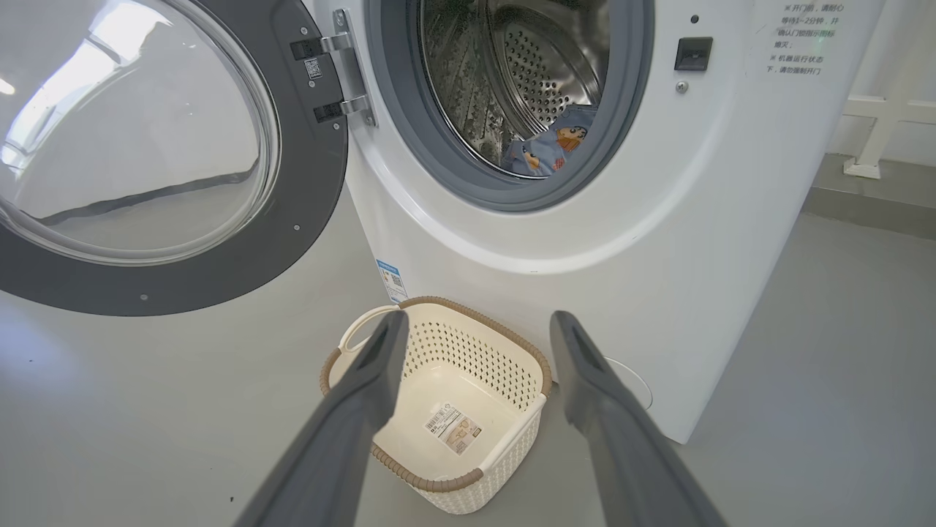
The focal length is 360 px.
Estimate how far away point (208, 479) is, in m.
0.498
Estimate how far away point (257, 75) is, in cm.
37.7
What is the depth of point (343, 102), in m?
0.445
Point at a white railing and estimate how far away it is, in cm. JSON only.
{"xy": [859, 167], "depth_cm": 68.0}
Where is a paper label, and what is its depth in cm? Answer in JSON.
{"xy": [450, 425], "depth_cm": 50.4}
